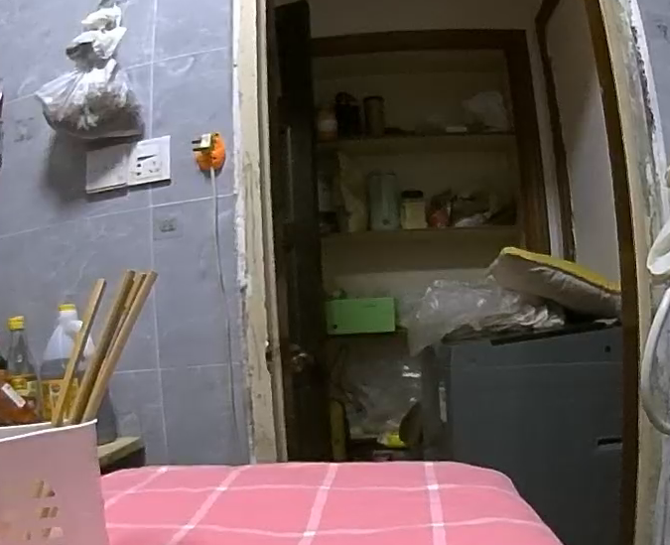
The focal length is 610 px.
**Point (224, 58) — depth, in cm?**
Roughly 111.1 centimeters from the viewpoint.

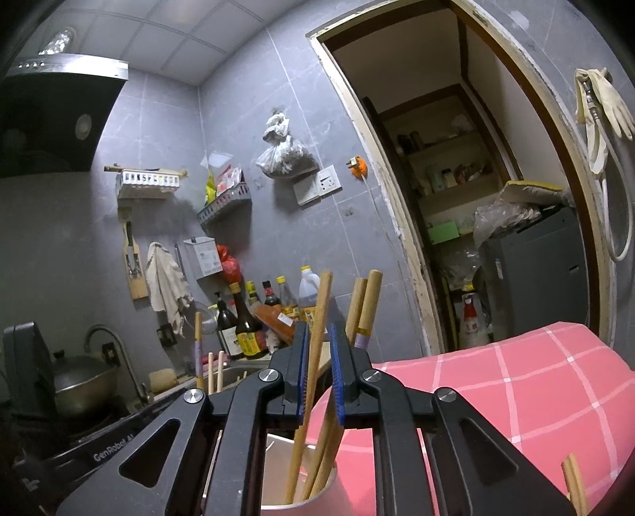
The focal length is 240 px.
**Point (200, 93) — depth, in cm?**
Roughly 112.1 centimeters from the viewpoint.

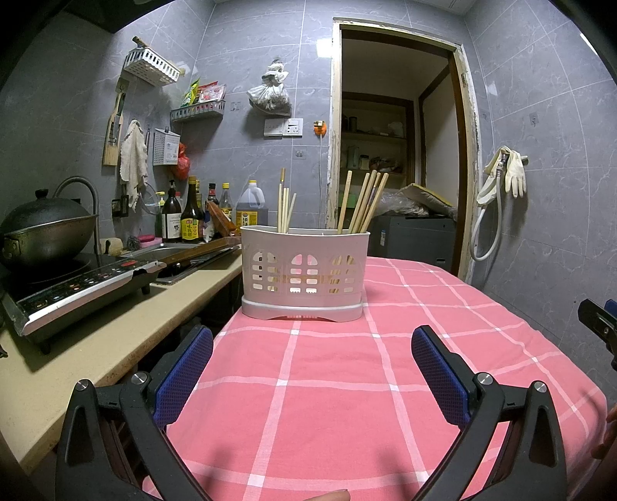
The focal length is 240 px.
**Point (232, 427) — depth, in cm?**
Roughly 14.2 centimeters from the viewpoint.

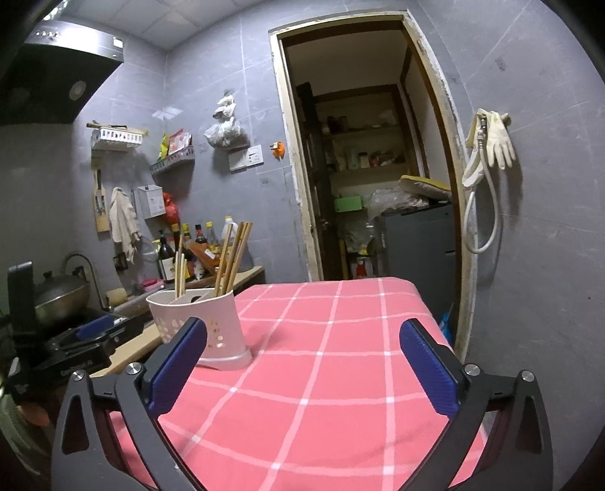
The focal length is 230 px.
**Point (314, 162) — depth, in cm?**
Roughly 168.0 centimeters from the viewpoint.

